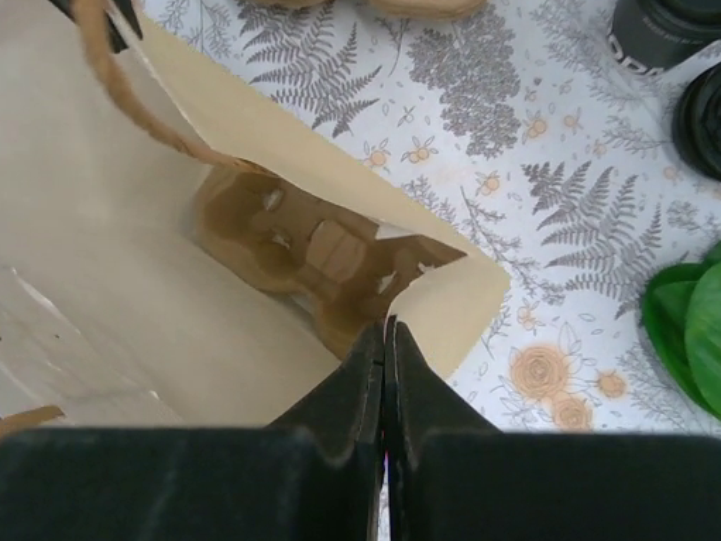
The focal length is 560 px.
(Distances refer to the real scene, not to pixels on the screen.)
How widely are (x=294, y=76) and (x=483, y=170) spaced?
17.5 cm

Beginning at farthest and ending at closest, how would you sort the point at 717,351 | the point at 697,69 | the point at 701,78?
the point at 697,69
the point at 701,78
the point at 717,351

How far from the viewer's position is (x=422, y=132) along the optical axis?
0.448m

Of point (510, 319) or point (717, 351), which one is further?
point (510, 319)

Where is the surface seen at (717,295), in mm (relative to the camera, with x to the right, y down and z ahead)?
(236, 17, 352)

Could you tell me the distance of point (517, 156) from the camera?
17.22 inches

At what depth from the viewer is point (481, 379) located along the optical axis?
433 mm

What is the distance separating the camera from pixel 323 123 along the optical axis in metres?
0.458

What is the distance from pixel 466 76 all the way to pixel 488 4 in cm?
6.4

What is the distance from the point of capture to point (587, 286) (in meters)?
0.426

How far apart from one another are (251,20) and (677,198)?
379mm

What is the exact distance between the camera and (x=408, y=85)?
451 mm

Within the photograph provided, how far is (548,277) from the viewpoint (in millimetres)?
430

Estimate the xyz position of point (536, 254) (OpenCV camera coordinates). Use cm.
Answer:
(14.0, -1.2, 43.2)

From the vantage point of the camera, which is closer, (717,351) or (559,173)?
(717,351)

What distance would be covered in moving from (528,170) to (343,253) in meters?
0.194

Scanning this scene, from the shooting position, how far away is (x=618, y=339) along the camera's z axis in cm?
42.2

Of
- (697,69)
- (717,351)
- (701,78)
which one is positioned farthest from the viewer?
(697,69)

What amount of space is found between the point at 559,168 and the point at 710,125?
0.111 metres

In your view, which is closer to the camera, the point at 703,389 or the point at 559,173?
the point at 703,389

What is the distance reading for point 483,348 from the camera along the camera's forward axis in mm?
434

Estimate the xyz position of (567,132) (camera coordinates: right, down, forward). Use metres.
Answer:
(0.166, -0.111, 0.433)

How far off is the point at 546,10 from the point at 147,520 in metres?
0.495
